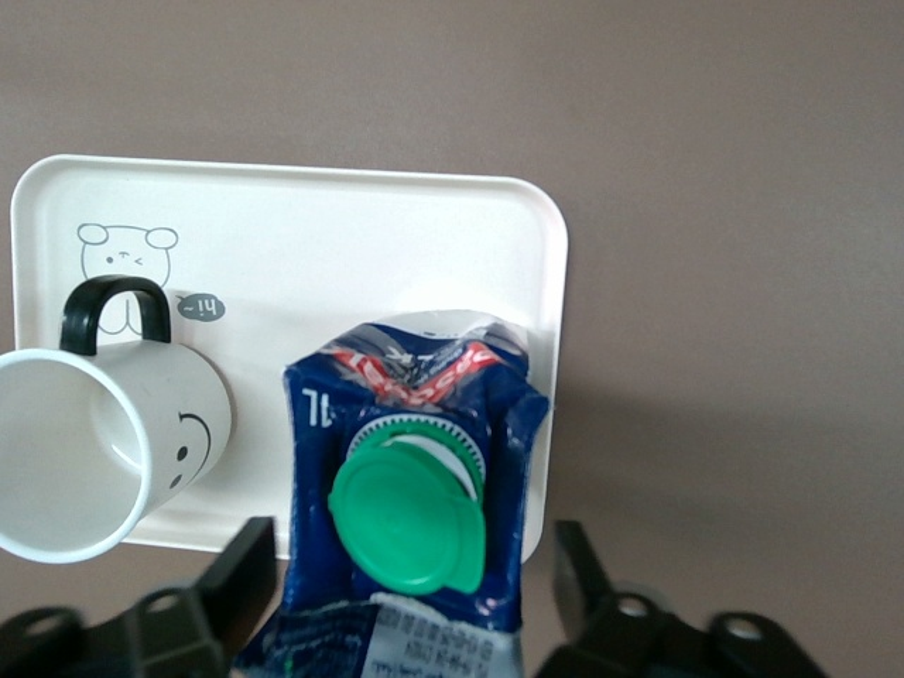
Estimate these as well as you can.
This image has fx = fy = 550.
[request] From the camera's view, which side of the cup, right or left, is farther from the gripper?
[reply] left
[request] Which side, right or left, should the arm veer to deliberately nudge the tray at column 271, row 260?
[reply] left
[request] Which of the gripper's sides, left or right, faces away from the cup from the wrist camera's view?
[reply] right
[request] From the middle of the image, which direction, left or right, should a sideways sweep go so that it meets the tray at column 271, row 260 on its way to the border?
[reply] left
